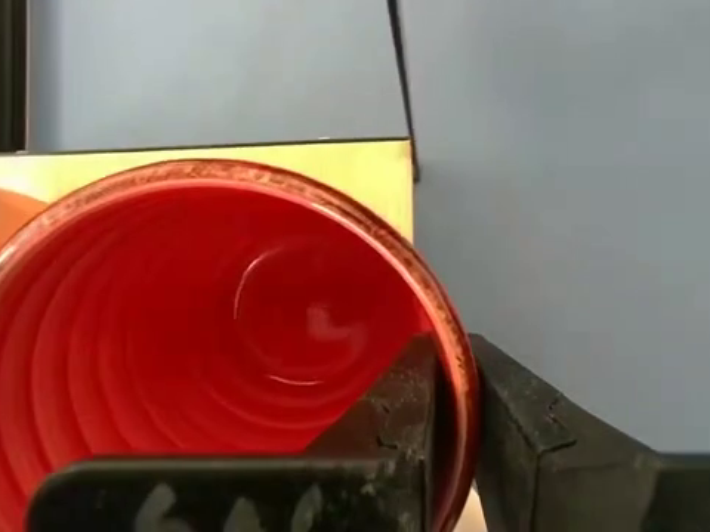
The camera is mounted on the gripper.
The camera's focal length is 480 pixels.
Prompt: What's the range from the camera to the spot at pixel [515, 259]?
[A] 9 inches [B] 24 inches [C] 5 inches [D] 14 inches
Response: [A]

Prompt: What's the range from the camera to the red mug @ [194, 325]?
[A] 9 inches [B] 5 inches
Response: [B]

Prompt: What's the range from the camera to the spot at pixel [698, 86]?
[A] 8 inches [B] 17 inches [C] 37 inches
Response: [A]

Prompt: What's the range from the camera to the spot at pixel [509, 99]?
[A] 5 inches [B] 9 inches [C] 16 inches
Response: [B]

